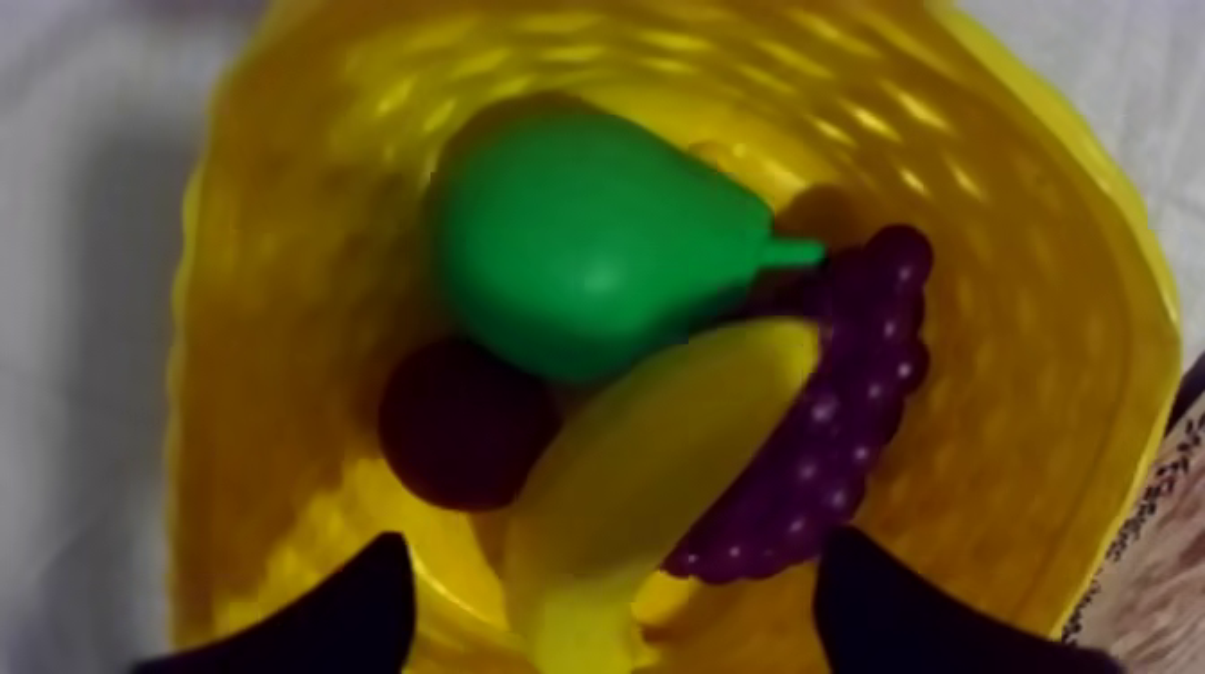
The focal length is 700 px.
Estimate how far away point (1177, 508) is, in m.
0.229
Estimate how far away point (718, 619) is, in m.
0.227
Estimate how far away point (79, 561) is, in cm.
26.2
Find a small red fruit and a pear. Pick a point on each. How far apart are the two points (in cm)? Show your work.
Small red fruit: pixel (459, 422), depth: about 18.3 cm
Pear: pixel (583, 242), depth: about 15.4 cm
Offset in the image plane: about 5.5 cm
Depth offset = 18.3 - 15.4 = 2.9 cm
Total distance = sqrt(offset in the image plane^2 + depth offset^2) = sqrt(5.5^2 + 2.9^2) = 6.2 cm
